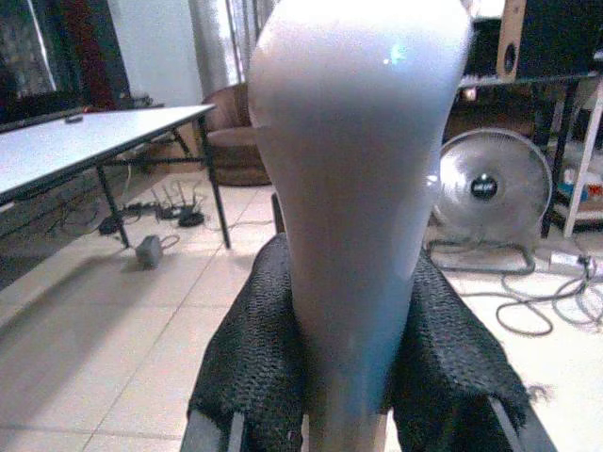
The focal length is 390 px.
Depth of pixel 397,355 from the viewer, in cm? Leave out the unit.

7.2

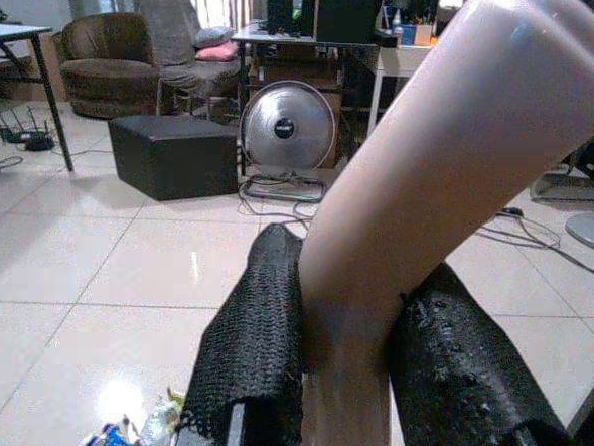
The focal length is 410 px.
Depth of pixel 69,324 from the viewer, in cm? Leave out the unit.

113.2

